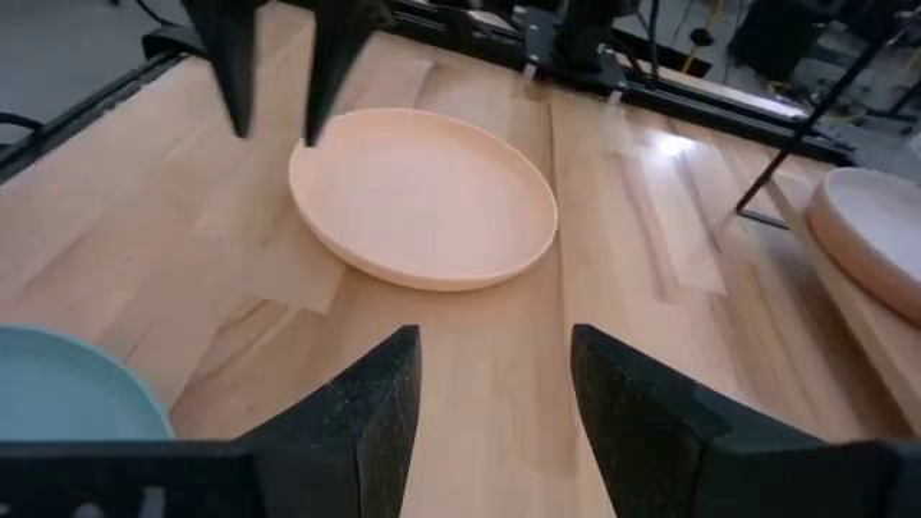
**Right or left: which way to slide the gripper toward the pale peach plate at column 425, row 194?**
I'm going with left.

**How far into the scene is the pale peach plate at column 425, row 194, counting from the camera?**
Estimated at 0.342m.

